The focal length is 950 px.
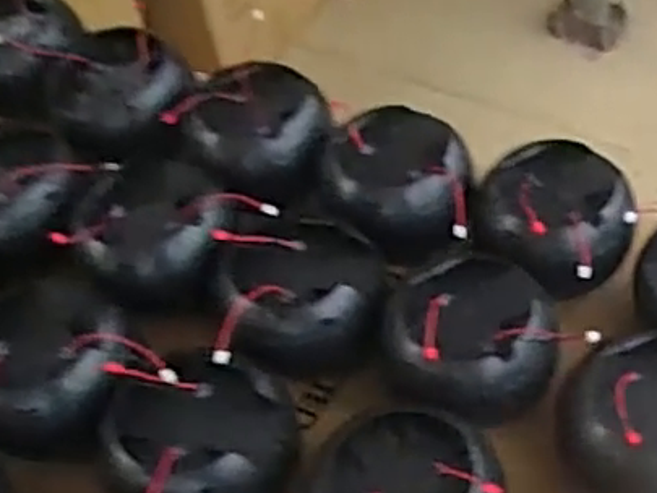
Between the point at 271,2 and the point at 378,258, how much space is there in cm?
131.0

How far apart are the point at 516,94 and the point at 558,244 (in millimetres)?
1213

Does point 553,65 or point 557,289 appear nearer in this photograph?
point 557,289

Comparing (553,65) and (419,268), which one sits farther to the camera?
(553,65)

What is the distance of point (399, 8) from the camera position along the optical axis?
2034 mm

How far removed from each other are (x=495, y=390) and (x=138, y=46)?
480 millimetres

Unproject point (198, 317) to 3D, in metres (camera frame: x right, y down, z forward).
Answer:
(-0.100, 0.057, 0.774)

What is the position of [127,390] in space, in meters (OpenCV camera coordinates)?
(-0.130, 0.096, 0.650)

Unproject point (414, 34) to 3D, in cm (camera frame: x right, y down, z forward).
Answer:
(18.2, -42.8, 198.0)

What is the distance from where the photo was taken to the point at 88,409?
2.281 feet

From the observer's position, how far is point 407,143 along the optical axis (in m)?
0.794

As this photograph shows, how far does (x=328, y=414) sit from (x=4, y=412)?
8.79 inches

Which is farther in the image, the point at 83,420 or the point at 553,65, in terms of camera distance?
the point at 553,65

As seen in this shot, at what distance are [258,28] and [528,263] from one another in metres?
1.242

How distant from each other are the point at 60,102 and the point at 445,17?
4.187ft

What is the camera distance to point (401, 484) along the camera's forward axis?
592mm

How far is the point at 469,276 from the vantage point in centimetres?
70.1

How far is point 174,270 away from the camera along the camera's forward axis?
0.767m

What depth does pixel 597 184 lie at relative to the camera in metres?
0.732

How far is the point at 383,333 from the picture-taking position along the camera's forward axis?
68.4cm

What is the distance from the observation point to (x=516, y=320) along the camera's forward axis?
657 millimetres
